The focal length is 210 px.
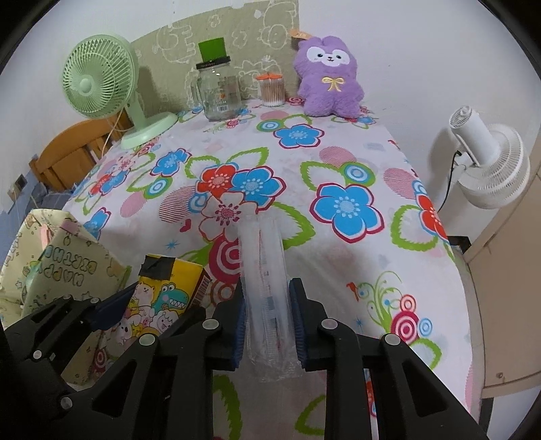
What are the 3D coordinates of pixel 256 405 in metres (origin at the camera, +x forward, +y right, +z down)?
(0.112, -0.009, 0.126)

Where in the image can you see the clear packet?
(265,288)

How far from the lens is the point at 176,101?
1.568ft

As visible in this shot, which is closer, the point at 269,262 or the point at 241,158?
the point at 269,262

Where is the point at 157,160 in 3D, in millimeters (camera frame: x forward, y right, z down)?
(329, -204, -130)

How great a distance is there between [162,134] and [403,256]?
522mm

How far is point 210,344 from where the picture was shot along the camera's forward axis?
7.0 centimetres

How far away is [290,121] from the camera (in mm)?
355

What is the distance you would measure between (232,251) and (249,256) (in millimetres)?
70

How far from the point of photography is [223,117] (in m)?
0.39

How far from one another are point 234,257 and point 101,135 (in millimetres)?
752

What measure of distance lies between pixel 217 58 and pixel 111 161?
1.124 ft

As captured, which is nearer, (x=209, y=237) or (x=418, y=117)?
(x=209, y=237)

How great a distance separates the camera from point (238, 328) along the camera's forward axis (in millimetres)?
80

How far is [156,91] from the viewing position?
444 mm

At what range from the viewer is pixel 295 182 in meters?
0.24

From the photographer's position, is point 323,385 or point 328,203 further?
point 328,203

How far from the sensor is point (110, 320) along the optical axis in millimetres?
99
